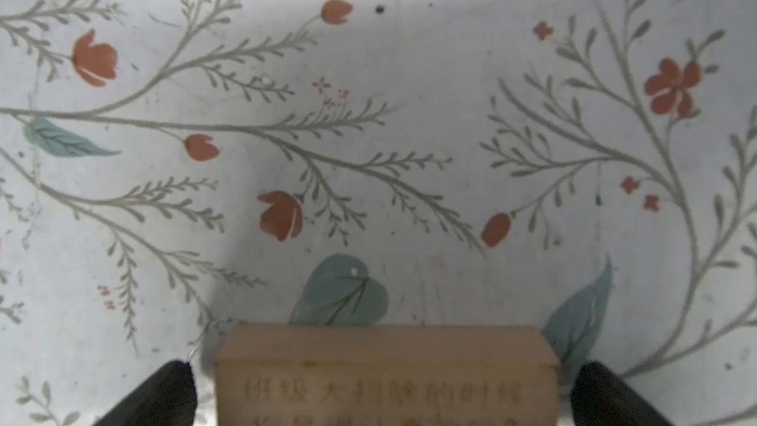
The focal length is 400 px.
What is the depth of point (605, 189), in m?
0.095
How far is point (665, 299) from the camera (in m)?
0.097
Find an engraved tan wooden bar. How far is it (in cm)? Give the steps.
Position in the image: (411, 397)
Edge pixels: (216, 395), (557, 399)
Apparent span = sqrt((557 - 216)**2 + (399 - 395)**2) = 341 px
Real span ~ 7.4 cm
Distance from the camera = focal length * real span / apparent span = 400 * 7.4 / 341 = 8.7 cm
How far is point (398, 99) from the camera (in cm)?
9.4
